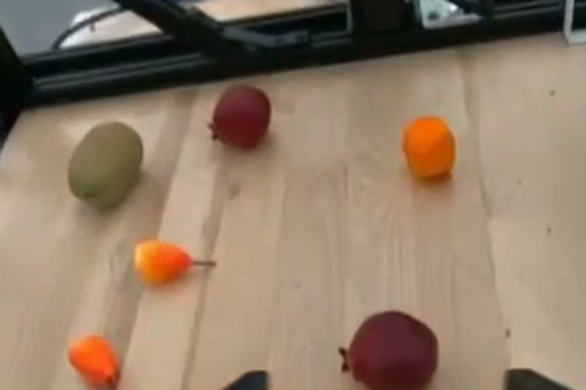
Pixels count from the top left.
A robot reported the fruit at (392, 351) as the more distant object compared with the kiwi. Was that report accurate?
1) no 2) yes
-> 1)
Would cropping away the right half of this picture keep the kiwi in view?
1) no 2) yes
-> 2)
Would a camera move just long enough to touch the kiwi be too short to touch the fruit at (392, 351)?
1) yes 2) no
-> 2)
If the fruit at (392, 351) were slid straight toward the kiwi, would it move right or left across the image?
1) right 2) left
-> 2)
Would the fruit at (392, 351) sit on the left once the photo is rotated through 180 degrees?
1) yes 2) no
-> 1)
